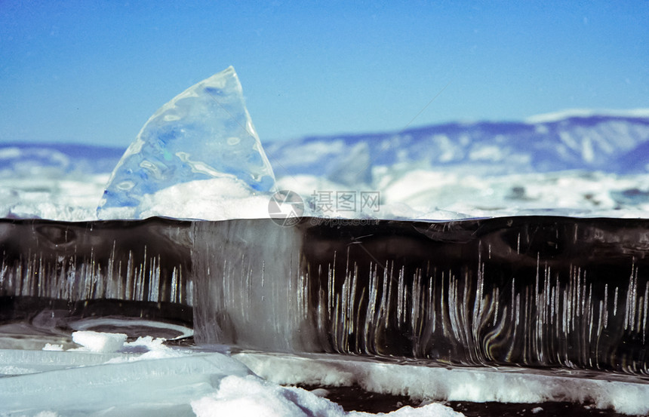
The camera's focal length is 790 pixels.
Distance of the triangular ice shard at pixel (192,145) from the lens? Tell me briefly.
Roughly 2.21 metres from the viewpoint.
